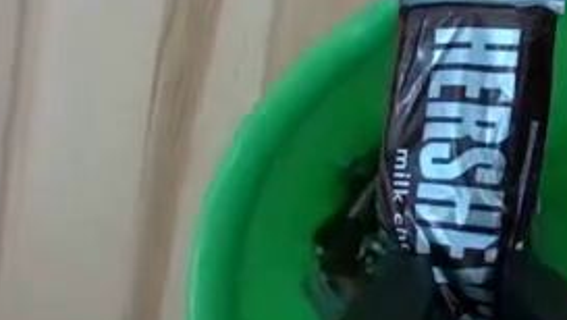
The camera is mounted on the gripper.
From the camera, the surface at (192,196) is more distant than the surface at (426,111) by 20.2 centimeters.
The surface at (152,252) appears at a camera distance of 30.2 centimeters.
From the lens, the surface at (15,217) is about 30.5 centimeters away.
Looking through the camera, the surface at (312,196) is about 18.7 centimeters away.
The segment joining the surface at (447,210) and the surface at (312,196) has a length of 9.4 centimeters.
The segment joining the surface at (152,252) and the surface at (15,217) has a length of 5.8 centimeters.
